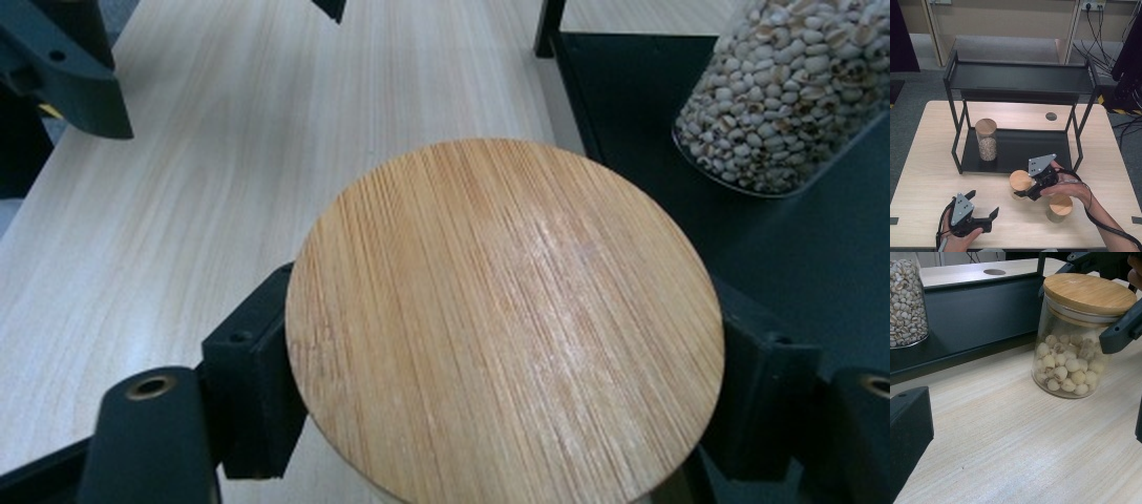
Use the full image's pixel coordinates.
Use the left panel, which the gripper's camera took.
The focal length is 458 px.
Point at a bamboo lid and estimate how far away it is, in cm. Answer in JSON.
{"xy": [504, 315], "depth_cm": 7.5}
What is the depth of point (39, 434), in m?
0.193
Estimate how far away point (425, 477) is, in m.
0.062
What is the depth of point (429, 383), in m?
0.068
